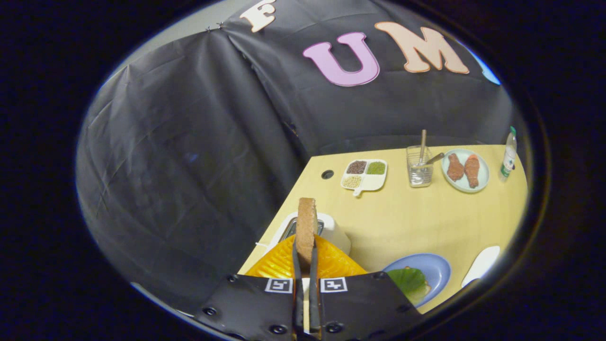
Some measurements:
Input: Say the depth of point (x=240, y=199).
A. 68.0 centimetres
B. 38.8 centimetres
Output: A
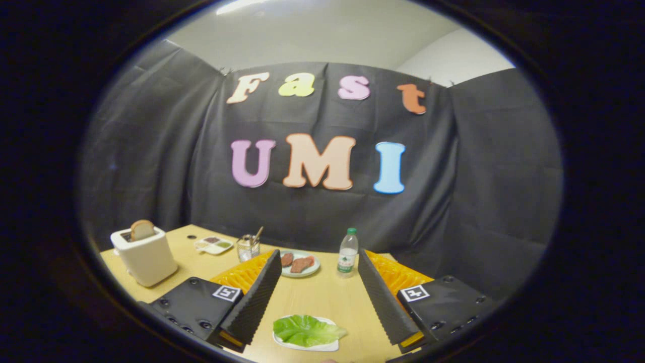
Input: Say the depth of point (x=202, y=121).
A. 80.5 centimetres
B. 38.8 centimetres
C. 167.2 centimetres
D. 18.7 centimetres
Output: A
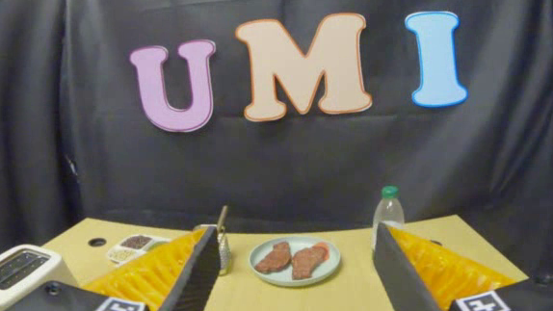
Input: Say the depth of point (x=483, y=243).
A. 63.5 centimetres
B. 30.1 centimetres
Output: A
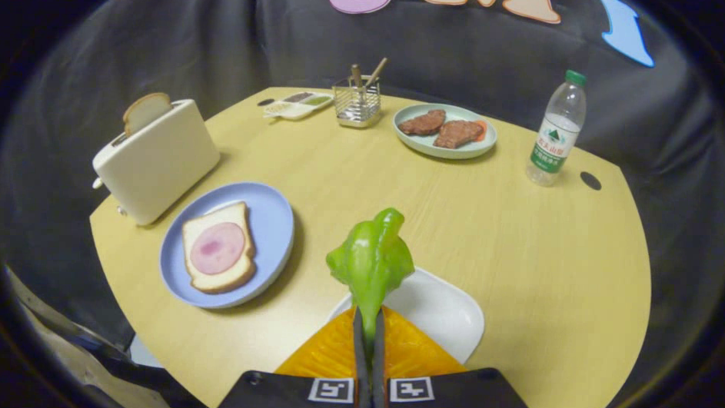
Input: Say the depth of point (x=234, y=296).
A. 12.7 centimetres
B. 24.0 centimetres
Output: B
